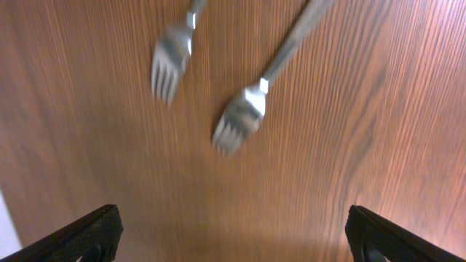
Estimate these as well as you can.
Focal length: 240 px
Would a sideways shift to the camera's right take the gripper away from or toward the shiny metal handle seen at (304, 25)?
[1] away from
[2] toward

[2]

Suppose a fan blew on the shiny metal handle from the side that faces the centre of the picture. Which way would it get pushed, left or right?
[1] left
[2] right

[2]

